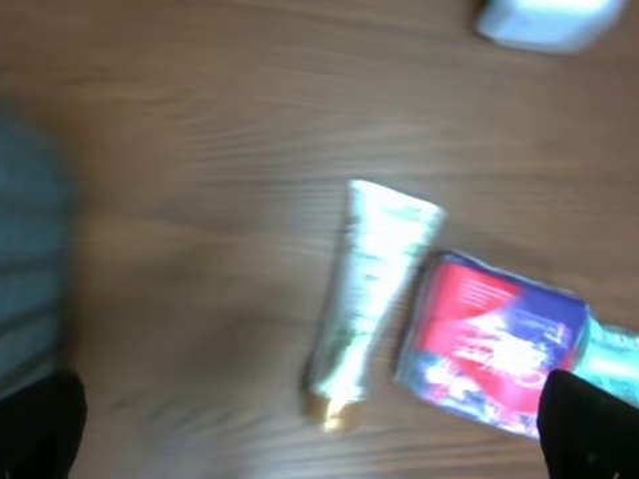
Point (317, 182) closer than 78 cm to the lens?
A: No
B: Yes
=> B
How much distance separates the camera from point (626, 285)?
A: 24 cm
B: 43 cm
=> B
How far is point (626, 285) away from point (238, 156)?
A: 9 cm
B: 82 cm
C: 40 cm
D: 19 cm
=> C
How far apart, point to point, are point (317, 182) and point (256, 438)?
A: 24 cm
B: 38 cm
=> A
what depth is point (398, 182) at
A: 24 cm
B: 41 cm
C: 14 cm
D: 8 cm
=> B
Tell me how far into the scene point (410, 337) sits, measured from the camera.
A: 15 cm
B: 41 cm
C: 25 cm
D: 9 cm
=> B
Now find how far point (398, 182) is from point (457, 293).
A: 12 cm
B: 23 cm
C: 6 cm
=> A
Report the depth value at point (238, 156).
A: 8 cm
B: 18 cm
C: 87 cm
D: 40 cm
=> D
